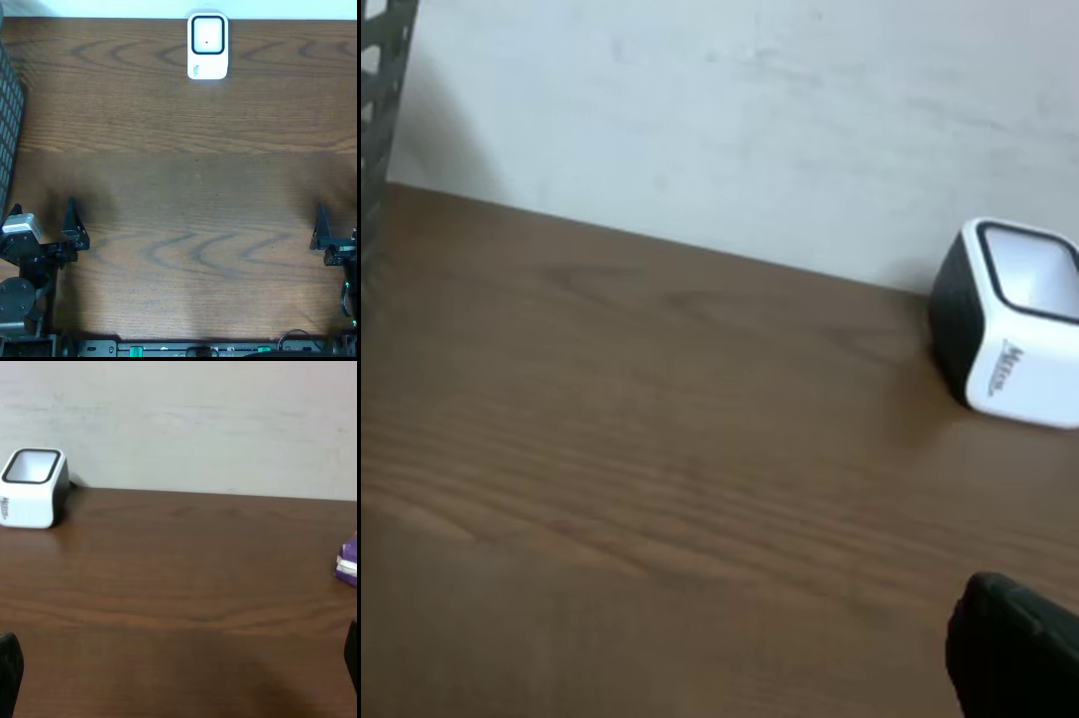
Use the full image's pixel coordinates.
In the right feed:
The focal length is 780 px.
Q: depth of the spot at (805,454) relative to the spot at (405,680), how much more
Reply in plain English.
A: Roughly 7.0 inches.
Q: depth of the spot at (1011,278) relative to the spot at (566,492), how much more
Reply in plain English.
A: Roughly 6.7 inches.
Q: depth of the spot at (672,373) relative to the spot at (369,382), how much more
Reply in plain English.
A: Roughly 3.5 inches.
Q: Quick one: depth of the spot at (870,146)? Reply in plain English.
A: Depth: 22.6 inches.
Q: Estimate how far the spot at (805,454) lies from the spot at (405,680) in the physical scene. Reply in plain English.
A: Around 9.4 inches, point to point.
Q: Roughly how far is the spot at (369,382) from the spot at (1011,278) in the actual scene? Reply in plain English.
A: Somewhere around 15.3 inches.
